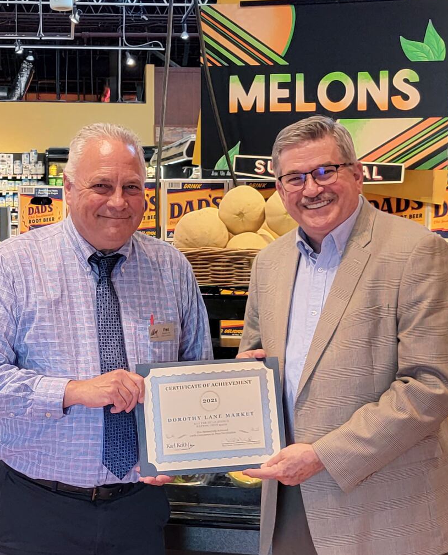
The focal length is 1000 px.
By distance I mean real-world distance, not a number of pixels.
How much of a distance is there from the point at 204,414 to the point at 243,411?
0.29 feet

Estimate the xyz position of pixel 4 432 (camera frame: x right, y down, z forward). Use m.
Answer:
(-0.51, 0.36, 2.29)

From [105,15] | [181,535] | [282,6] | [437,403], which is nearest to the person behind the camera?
[437,403]

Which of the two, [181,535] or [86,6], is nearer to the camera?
[181,535]

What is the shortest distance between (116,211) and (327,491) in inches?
31.4

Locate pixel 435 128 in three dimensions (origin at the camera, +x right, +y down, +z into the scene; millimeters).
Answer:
(726, -508, 3503)

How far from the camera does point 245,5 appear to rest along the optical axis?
3665mm

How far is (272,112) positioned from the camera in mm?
3634

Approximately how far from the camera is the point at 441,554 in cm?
225

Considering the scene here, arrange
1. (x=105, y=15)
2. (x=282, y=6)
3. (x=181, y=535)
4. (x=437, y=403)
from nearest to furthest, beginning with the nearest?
(x=437, y=403) → (x=181, y=535) → (x=282, y=6) → (x=105, y=15)

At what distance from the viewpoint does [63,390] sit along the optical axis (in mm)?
2181

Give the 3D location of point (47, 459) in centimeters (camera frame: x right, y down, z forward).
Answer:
(-41, 42, 226)

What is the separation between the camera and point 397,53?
3.53 metres

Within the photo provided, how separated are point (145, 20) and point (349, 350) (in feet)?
71.0

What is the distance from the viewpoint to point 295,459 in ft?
7.03

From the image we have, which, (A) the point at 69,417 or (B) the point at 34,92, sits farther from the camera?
(B) the point at 34,92

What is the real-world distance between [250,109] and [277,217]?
45 centimetres

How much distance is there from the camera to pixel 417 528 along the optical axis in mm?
2190

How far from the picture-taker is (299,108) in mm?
3615

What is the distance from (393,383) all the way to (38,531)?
0.88 metres

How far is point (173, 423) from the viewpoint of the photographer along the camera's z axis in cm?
224

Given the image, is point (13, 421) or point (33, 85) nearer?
point (13, 421)

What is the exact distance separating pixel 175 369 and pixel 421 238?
2.05 feet
